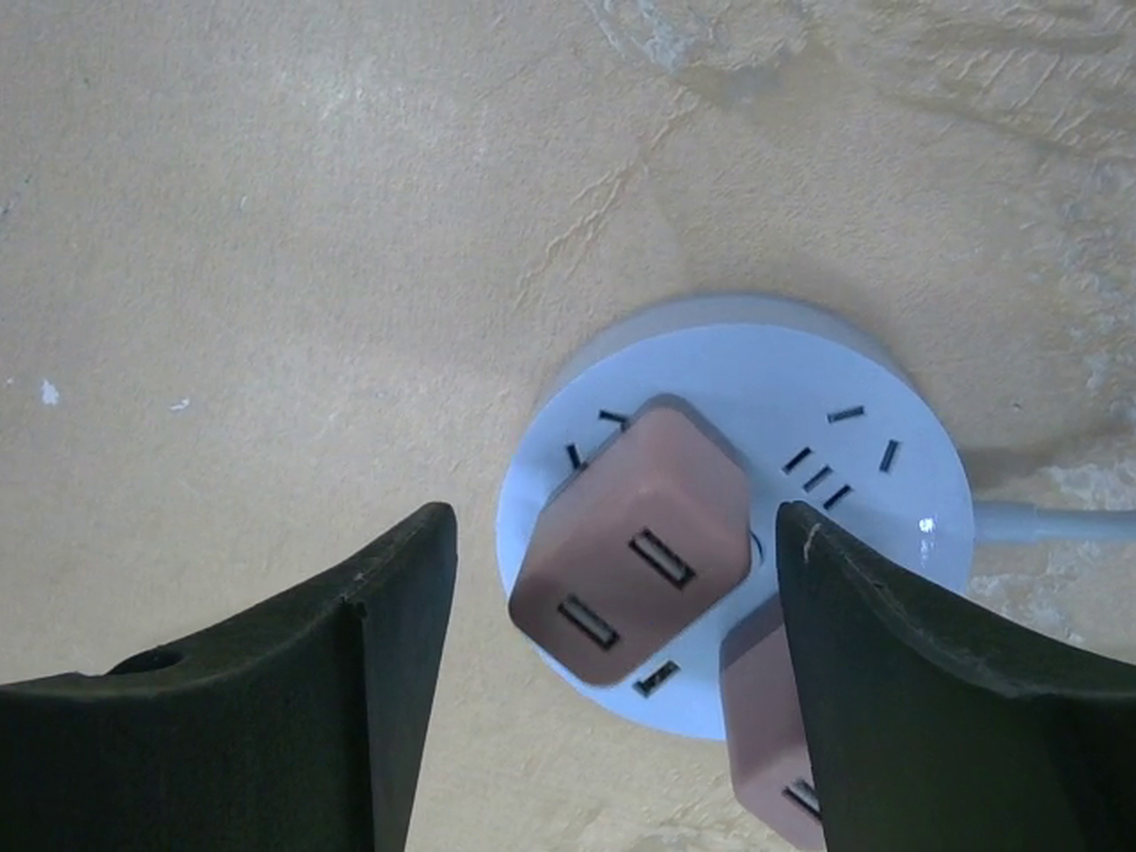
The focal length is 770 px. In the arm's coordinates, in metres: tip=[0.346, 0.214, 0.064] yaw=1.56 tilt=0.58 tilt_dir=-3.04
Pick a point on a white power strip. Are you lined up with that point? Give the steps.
White power strip: at (822, 416)
Where the gripper would land: (616, 517)
Offset right in the picture ≈ 0.042 m
Offset up in the picture ≈ 0.014 m
Picture right, in the arm's axes = (cos(yaw), sin(yaw)) = (cos(1.56), sin(1.56)) = (0.011, 1.000)
Picture up, in the arm's axes = (-sin(yaw), cos(yaw)) = (-1.000, 0.011)
Move = offset right * picture right + offset up * picture up = 0.042 * (0.011, 1.000) + 0.014 * (-1.000, 0.011) = (-0.014, 0.042) m
Target = tip + move = (0.346, 0.214) + (-0.014, 0.042) = (0.332, 0.256) m
Length of the move = sqrt((-0.014)^2 + 0.042^2) = 0.044 m
Lined up (within 0.02 m)? 0.044 >= 0.02, so no
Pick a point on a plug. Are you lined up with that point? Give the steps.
Plug: at (639, 551)
Where the gripper would land: (616, 517)
Offset right in the picture ≈ 0.006 m
Offset up in the picture ≈ 0.003 m
Picture right, in the arm's axes = (cos(yaw), sin(yaw)) = (cos(1.56), sin(1.56)) = (0.011, 1.000)
Picture up, in the arm's axes = (-sin(yaw), cos(yaw)) = (-1.000, 0.011)
Move = offset right * picture right + offset up * picture up = 0.006 * (0.011, 1.000) + 0.003 * (-1.000, 0.011) = (-0.003, 0.006) m
Target = tip + move = (0.346, 0.214) + (-0.003, 0.006) = (0.343, 0.220) m
Length of the move = sqrt((-0.003)^2 + 0.006^2) = 0.007 m
Lined up (within 0.02 m)? 0.007 < 0.02, so yes
